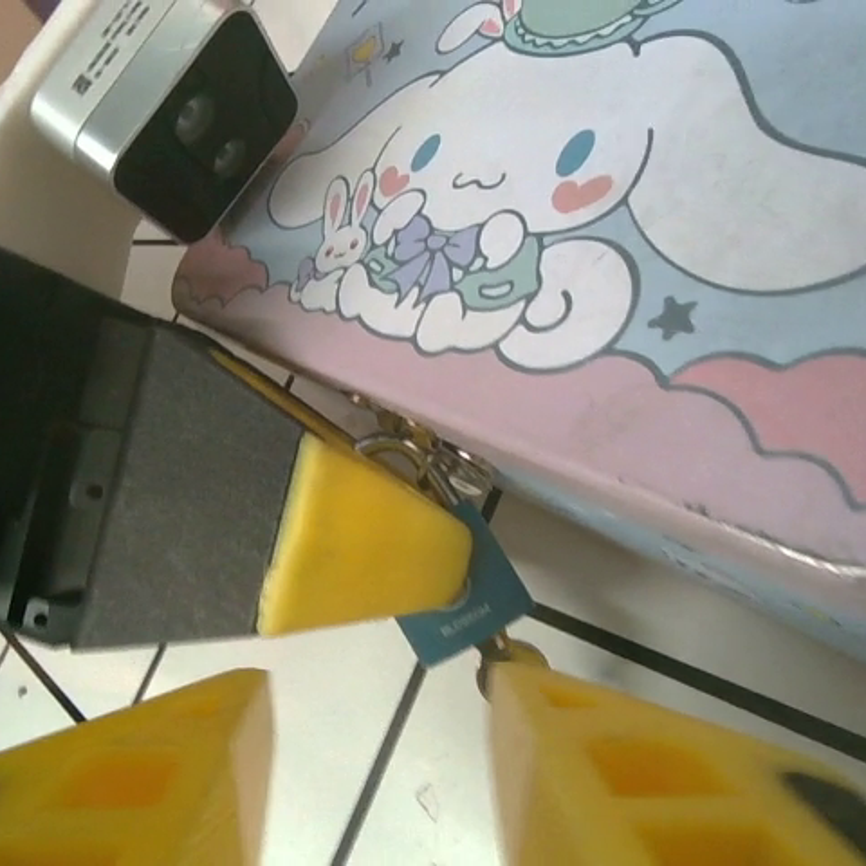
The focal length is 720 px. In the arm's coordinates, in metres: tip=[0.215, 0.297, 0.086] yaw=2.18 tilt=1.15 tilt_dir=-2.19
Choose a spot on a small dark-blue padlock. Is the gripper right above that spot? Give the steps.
Small dark-blue padlock: at (450, 616)
Where the gripper would land: (396, 708)
Gap right in the picture ≈ -0.011 m, after correcting for the viewing angle (in raw pixels, the point is right of the landing spot)
Gap up in the picture ≈ 0.024 m
Picture right, in the arm's axes = (cos(yaw), sin(yaw)) = (cos(2.18), sin(2.18)) = (-0.572, 0.820)
Picture up, in the arm's axes = (-sin(yaw), cos(yaw)) = (-0.820, -0.572)
Move = gap right · picture right + gap up · picture up = -0.011 · (-0.572, 0.820) + 0.024 · (-0.820, -0.572) = (-0.013, -0.023) m
New position = tip + move = (0.215, 0.297) + (-0.013, -0.023) = (0.202, 0.274) m
Length of the move = √((-0.013)² + (-0.023)²) = 0.026 m
Lined up (within 0.02 m)? 0.026 ≥ 0.02, so no
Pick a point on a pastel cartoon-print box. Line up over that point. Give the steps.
Pastel cartoon-print box: at (657, 235)
Where the gripper would land: (396, 708)
Gap right in the picture ≈ 0.049 m
Gap up in the picture ≈ 0.055 m
Picture right, in the arm's axes = (cos(yaw), sin(yaw)) = (cos(2.18), sin(2.18)) = (-0.572, 0.820)
Picture up, in the arm's axes = (-sin(yaw), cos(yaw)) = (-0.820, -0.572)
Move = gap right · picture right + gap up · picture up = 0.049 · (-0.572, 0.820) + 0.055 · (-0.820, -0.572) = (-0.073, 0.009) m
New position = tip + move = (0.215, 0.297) + (-0.073, 0.009) = (0.142, 0.306) m
Length of the move = √((-0.073)² + 0.009²) = 0.074 m
Lined up before the move (within 0.02 m)? 0.074 ≥ 0.02, so no
